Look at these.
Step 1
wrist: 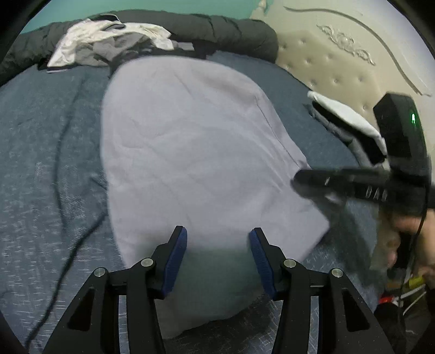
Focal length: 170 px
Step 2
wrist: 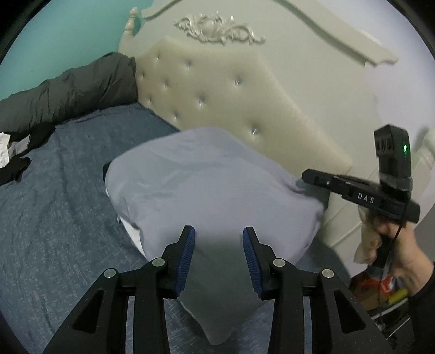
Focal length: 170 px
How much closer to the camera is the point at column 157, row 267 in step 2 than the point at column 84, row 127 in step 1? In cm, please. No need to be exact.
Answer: 10
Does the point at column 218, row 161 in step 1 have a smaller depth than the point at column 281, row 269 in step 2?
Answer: No.
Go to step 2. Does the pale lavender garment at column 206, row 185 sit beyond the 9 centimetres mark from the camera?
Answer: Yes.
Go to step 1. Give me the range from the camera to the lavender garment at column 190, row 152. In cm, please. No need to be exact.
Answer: 17
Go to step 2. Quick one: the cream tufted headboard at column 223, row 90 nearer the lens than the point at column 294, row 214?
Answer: No.
